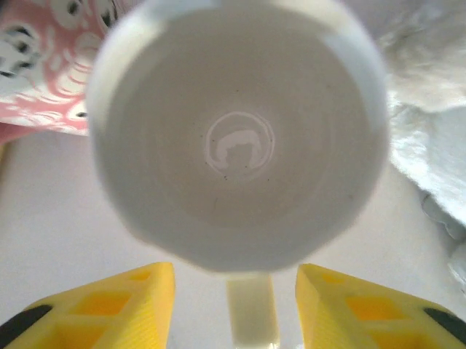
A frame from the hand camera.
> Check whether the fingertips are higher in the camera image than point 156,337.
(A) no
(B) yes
(B)
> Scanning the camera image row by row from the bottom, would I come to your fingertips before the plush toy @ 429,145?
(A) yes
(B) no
(A)
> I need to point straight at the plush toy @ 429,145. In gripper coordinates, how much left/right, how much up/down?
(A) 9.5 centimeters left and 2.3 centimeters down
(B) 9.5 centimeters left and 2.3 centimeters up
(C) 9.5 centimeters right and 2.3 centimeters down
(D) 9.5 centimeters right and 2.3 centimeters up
(D)
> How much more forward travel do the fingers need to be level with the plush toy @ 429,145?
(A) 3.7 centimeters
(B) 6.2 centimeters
(B)
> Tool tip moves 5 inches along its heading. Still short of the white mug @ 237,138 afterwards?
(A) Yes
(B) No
(B)
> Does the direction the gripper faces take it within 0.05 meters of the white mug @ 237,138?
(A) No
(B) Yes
(B)
